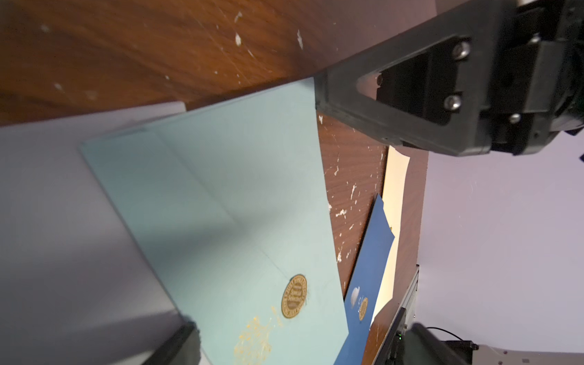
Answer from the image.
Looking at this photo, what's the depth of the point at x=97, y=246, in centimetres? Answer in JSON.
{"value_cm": 6.9}
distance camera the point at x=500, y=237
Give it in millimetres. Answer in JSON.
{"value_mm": 516}
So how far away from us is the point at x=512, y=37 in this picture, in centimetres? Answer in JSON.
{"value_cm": 9.7}
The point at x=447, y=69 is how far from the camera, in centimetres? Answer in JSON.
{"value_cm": 11.2}
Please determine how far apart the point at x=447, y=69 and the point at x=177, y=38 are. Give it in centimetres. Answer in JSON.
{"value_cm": 11.7}
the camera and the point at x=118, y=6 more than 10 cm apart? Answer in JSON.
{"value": false}
